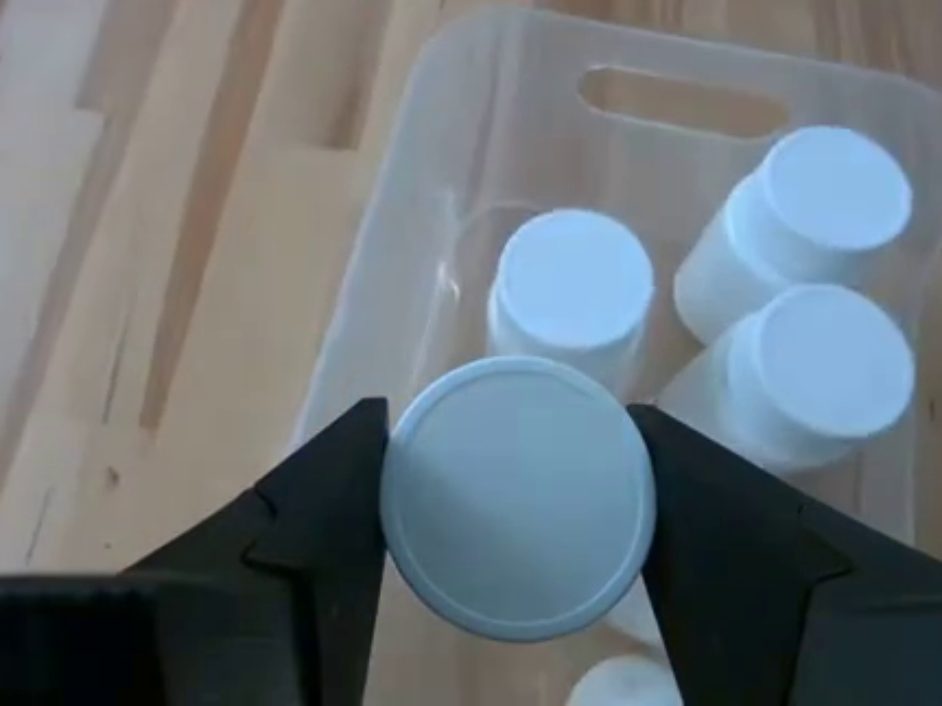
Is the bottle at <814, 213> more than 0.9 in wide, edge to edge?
yes
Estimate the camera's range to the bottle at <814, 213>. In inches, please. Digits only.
6.6
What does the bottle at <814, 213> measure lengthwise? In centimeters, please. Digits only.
7.3
